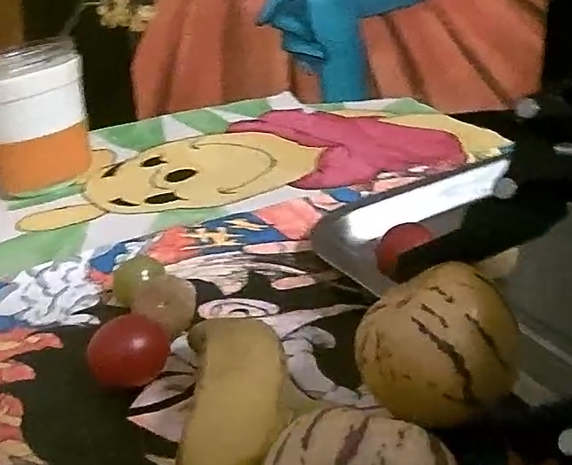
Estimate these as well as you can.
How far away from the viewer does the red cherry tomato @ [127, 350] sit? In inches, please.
Around 9.2 inches
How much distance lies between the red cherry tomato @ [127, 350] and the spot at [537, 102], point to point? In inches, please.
Around 6.5 inches
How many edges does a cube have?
A cube has twelve edges.
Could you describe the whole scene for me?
Several fruits, some with dark stripes, lie on colorful cloth with floral patterns and a yellow cartoon bear. A metal tray holding a small red round item sits to the right, partly hidden by dark gripper parts. An orange and white jar stands at the back left, with orange and blue fabric behind the table.
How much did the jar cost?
Can't tell from the photo.
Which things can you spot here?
Striped yellowish fruits, a banana, small round fruits, a jar, a metal tray, patterned cloth
